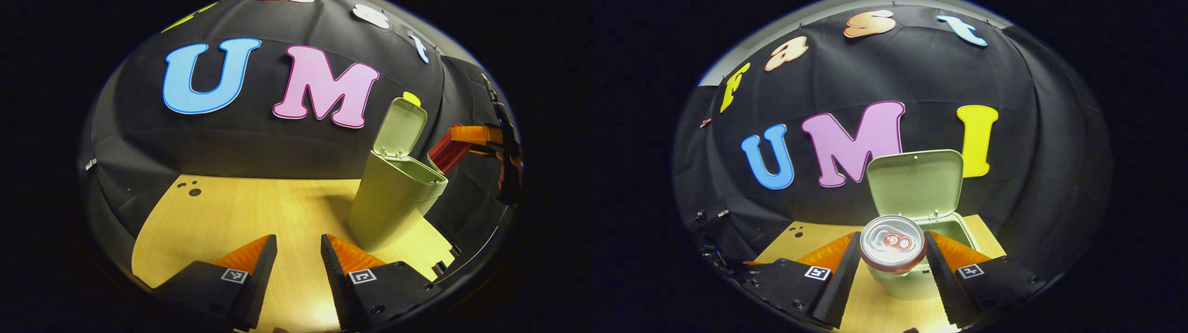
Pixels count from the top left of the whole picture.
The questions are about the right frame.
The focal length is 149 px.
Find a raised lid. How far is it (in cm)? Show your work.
Position in the image: (915, 182)
Edge pixels: (871, 191), (962, 183)
Size in the image = √((962 − 871)² + (191 − 183)²) = 91 px
True size ≈ 19.3 cm
Depth = focal length × true size / size in the image = 149 × 19.3 / 91 = 31.6 cm
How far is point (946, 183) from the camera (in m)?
0.29
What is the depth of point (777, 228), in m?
0.69
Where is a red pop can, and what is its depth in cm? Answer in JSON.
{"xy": [893, 241], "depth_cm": 12.0}
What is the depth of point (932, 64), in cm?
33.2
